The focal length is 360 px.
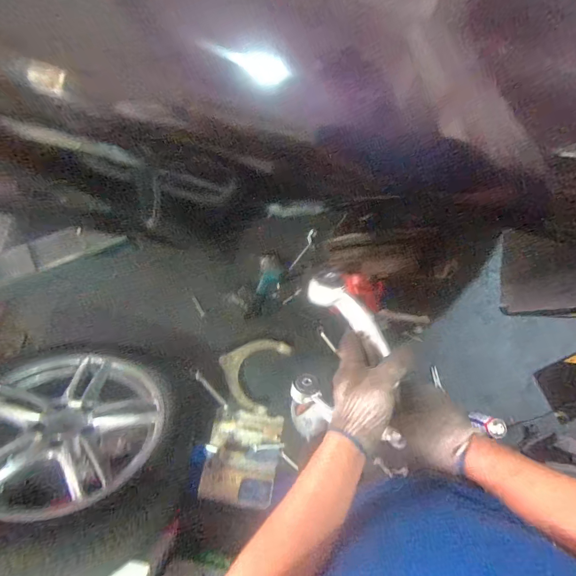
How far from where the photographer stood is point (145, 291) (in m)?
1.335

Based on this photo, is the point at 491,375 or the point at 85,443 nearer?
the point at 85,443

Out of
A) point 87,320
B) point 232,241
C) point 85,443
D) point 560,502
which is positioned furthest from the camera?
point 232,241

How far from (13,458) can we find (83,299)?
0.485 m

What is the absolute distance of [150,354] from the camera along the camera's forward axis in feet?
4.332

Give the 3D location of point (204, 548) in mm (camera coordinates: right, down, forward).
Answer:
(-310, 966, 1332)

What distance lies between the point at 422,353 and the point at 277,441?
674 millimetres

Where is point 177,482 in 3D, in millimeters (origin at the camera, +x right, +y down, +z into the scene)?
(-381, 669, 1234)

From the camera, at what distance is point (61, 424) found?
3.496ft

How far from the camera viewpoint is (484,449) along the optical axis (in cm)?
42.2

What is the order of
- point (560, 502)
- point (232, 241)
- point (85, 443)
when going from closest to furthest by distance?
1. point (560, 502)
2. point (85, 443)
3. point (232, 241)

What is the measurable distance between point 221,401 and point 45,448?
0.610m

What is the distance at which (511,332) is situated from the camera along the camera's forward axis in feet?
4.924

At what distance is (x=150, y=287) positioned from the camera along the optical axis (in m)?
1.343

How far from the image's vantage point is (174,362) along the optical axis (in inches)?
53.96

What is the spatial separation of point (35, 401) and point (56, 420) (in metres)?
0.083

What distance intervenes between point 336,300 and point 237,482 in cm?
117.7

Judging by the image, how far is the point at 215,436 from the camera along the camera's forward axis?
140.2cm

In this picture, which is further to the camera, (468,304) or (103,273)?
(468,304)

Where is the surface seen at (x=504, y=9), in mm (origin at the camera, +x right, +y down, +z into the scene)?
(434, -558, 718)

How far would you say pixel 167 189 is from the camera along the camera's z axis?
1.312 meters

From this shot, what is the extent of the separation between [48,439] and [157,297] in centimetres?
55.4

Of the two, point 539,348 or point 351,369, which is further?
point 539,348
